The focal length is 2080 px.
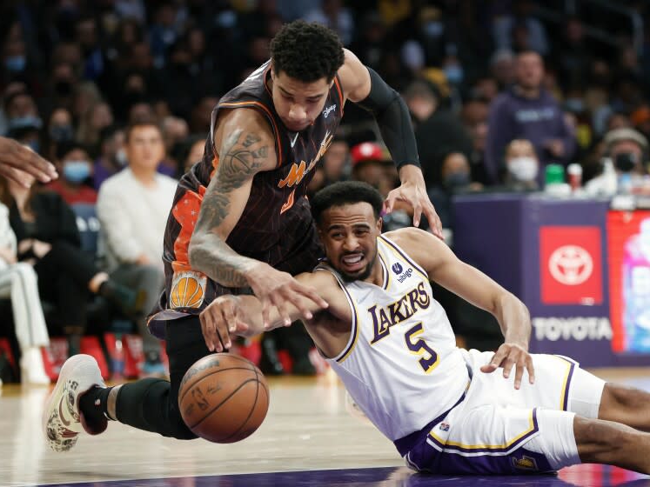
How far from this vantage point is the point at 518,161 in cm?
1569

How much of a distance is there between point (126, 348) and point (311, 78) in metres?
8.13

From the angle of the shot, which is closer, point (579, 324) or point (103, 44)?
point (579, 324)

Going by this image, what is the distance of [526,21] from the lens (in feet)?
87.0

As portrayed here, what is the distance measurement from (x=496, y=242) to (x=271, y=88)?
25.8ft

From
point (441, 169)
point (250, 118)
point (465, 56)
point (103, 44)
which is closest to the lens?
point (250, 118)

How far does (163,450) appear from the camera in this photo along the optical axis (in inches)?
335

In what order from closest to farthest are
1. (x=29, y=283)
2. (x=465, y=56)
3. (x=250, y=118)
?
(x=250, y=118), (x=29, y=283), (x=465, y=56)

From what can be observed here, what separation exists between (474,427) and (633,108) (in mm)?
18148

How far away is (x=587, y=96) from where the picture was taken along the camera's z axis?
2537 centimetres

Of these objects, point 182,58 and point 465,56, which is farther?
point 465,56

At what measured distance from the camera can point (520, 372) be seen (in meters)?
6.62

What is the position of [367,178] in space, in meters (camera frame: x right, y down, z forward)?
(0.32, -0.48, 15.42)

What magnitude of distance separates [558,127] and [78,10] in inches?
256

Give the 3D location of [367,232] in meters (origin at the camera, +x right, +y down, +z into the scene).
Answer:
(0.15, -0.04, 7.36)

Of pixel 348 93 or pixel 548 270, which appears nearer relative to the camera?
pixel 348 93

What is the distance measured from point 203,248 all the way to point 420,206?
53.3 inches

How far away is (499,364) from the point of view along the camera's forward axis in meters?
6.60

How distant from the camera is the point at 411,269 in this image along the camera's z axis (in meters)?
7.61

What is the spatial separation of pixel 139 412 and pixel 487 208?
752 cm

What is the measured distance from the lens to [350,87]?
7.89 meters

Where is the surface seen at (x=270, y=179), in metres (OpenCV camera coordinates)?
(-0.19, -0.22, 7.07)

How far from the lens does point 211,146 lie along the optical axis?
23.9 ft
